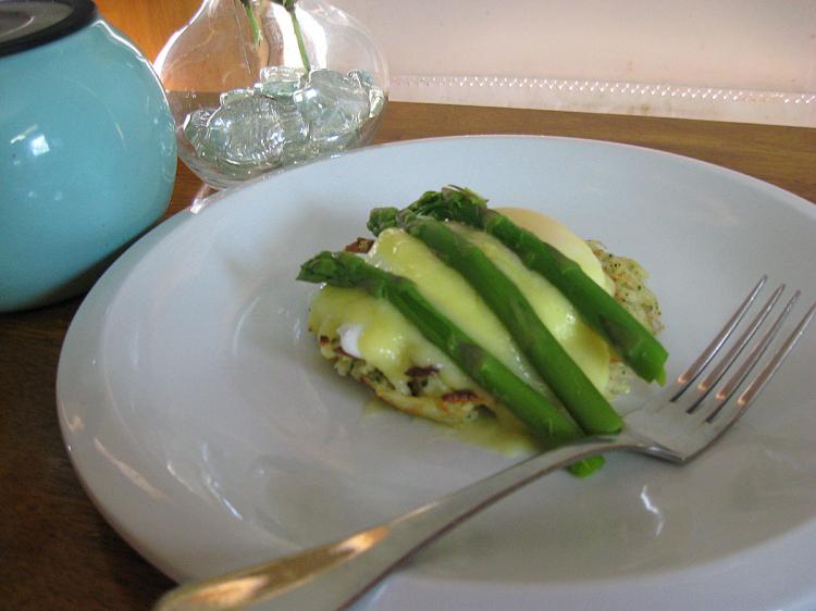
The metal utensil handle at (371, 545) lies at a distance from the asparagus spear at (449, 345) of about 9.7 centimetres.
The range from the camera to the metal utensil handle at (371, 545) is 25.5 centimetres.
